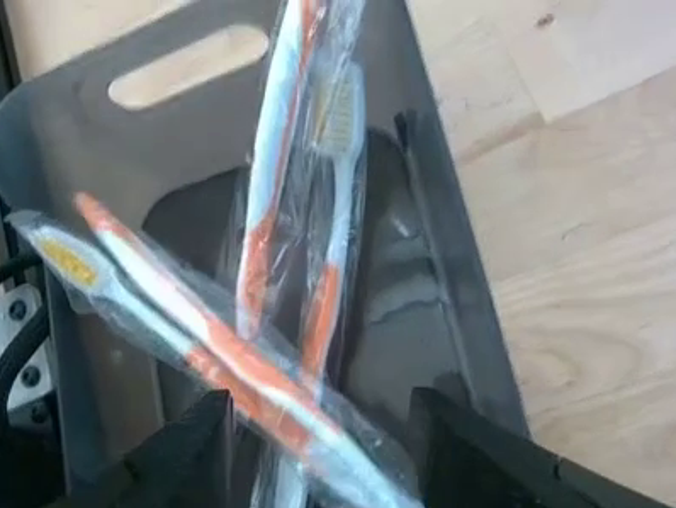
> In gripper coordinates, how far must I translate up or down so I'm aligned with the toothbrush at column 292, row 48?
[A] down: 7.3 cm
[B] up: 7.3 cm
[B] up: 7.3 cm
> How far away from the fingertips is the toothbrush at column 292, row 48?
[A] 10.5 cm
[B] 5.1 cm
[A] 10.5 cm
